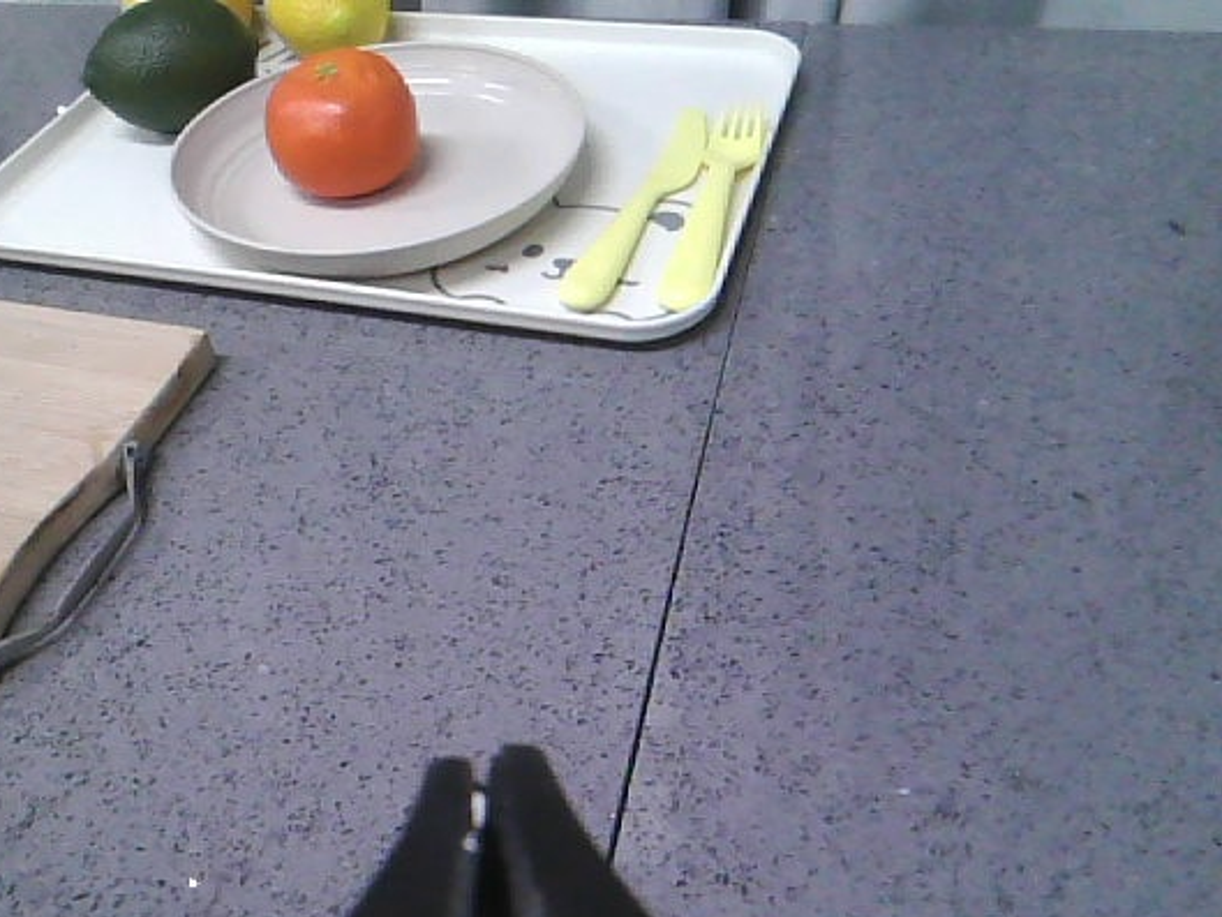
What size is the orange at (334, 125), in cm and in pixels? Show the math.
Physical size ≈ 6.8 cm
Edges: (269, 140), (414, 108)
Size in the image = √((414 - 269)² + (140 - 108)²) = 148 px
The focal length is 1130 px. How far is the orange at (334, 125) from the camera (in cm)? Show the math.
Depth = focal length · physical size / size in the image = 1130 · 6.8 / 148 = 51.9 cm
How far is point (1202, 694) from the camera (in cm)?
32.8
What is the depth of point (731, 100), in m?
0.585
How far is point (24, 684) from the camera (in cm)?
36.9
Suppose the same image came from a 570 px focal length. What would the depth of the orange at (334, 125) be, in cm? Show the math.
Depth = focal length · physical size / size in the image = 570 · 6.8 / 148 = 26.2 cm
